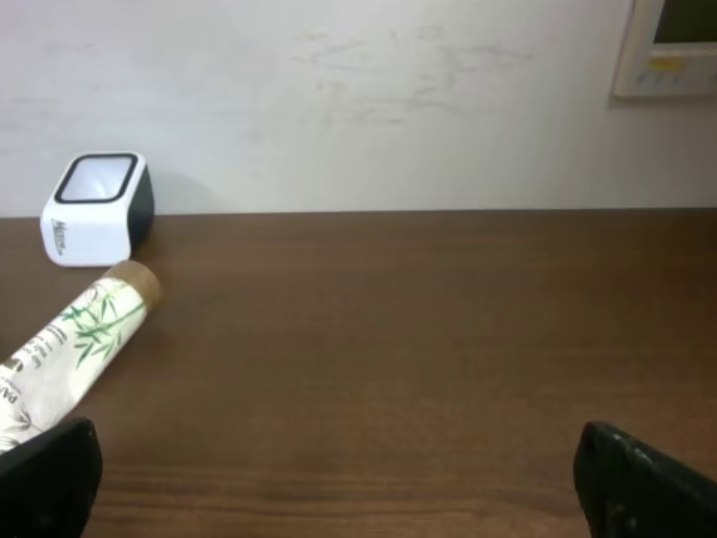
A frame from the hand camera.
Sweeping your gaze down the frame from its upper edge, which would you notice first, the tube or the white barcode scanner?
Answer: The white barcode scanner.
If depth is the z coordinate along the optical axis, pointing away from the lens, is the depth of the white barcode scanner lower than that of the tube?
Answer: No.
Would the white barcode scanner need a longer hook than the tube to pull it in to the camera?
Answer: Yes.
